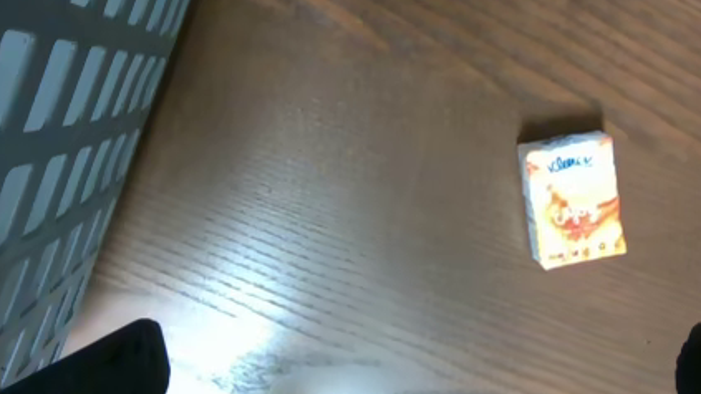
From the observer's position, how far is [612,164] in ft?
0.976

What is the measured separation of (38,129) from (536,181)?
0.240 meters

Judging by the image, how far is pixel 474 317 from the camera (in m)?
0.343

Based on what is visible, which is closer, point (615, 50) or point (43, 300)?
point (43, 300)

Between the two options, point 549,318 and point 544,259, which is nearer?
point 544,259

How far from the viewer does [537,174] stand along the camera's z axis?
301 mm

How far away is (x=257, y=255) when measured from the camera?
335 mm

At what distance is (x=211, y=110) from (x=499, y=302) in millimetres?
213

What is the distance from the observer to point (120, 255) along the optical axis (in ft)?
1.099

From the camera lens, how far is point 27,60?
0.137 m

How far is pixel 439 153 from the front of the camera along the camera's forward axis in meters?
0.325

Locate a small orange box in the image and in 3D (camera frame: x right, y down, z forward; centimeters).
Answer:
(572,199), at (12.9, 0.2, 30.1)

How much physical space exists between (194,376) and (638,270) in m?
0.290

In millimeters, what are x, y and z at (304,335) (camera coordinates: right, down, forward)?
(-27, 85, 344)

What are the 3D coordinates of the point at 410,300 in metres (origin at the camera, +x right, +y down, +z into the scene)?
(0.038, 0.065, 0.341)

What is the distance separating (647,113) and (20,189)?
327 mm

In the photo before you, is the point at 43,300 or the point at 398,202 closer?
the point at 43,300

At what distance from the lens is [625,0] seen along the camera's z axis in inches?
12.18

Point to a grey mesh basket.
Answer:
(20, 78)
